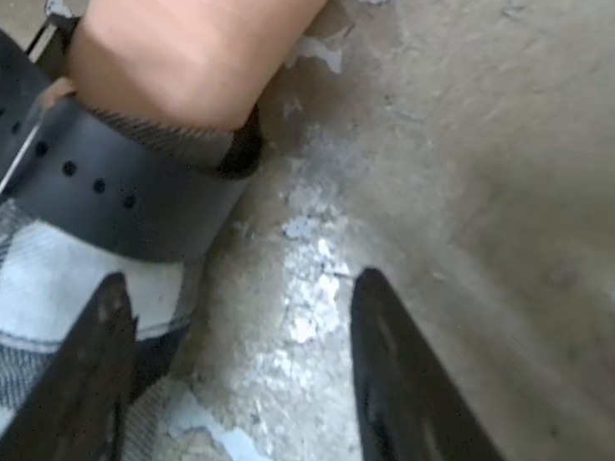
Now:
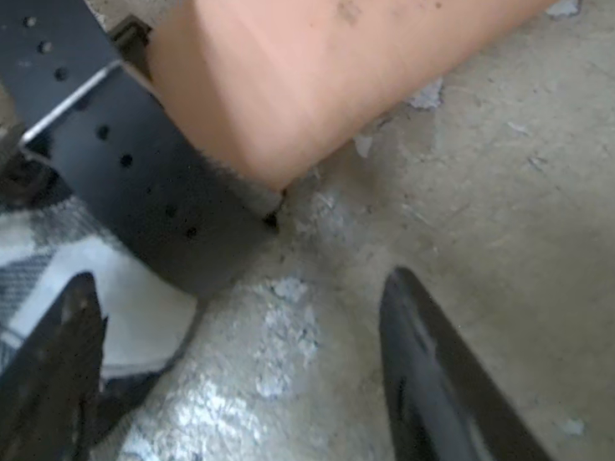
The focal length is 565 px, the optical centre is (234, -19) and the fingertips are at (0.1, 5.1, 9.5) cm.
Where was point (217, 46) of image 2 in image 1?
[114, 10]
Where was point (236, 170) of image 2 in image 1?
[157, 122]
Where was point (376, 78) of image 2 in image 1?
out of view
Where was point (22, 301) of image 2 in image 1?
out of view
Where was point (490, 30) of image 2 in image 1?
out of view
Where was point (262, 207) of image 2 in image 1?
[205, 154]
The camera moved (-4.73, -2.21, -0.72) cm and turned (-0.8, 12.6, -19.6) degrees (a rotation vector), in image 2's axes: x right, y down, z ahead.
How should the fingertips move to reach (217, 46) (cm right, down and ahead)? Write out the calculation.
In image 1: (114, 10)
Lens distortion: small
Corrected for the turn = (114, 10) rotated by (0.8, -12.6, 19.6) degrees = (-24, -63)
Shift in x = -24 - 217 = -241 px
Pixels from centre = -24 - 234 = -258 px
Depth = (focal length * move right - pixels from centre * move ahead) / shift = (565 * (-4.73) - (-258) * (-0.72)) / (-241) = (-2672.45 - 185.76) / (-241) = -2858.21 / (-241) = 11.9 cm
Right of the camera = (x - centre x) * depth / focal length = (217 - 234) * 11.9 / 565 = -0.4 cm
Down from the camera = (y - centre y) * depth / focal length = (46 - (-19)) * 11.9 / 565 = 1.4 cm
Offset = (right, down, depth) - fingertips = (-0.4, 1.4, 11.9) - (0.1, 5.1, 9.5) = (-0.5, -3.7, 2.4) cm
Would closing now pinch that exact spot? no
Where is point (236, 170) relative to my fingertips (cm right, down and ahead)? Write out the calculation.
In image 1: (157, 122)
Lens distortion: small
Corrected for the turn = (157, 122) rotated by (0.8, -12.6, 19.6) degrees = (-18, 65)
Shift in x = -18 - 236 = -254 px
Pixels from centre = -18 - 234 = -252 px
Depth = (focal length * move right - pixels from centre * move ahead) / shift = (565 * (-4.73) - (-252) * (-0.72)) / (-254) = (-2672.45 - 181.44) / (-254) = -2853.89 / (-254) = 11.2 cm
Right of the camera ≈ 0.0 cm
Down from the camera ≈ 3.5 cm
Offset = (right, down, depth) - fingertips = (0.0, 3.5, 11.2) - (0.1, 5.1, 9.5) = (-0.1, -1.6, 1.7) cm
Would closing now pinch that exact spot? no
